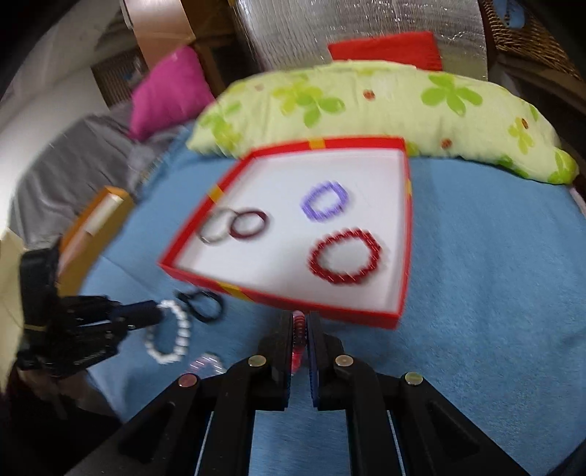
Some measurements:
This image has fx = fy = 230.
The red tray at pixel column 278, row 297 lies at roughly 17.2 cm from the camera.
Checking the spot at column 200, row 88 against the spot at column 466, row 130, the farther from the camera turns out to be the spot at column 200, row 88.
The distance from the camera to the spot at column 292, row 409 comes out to 13.7 cm.
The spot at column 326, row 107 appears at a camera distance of 30.9 cm.
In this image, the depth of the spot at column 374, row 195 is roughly 24.2 cm.
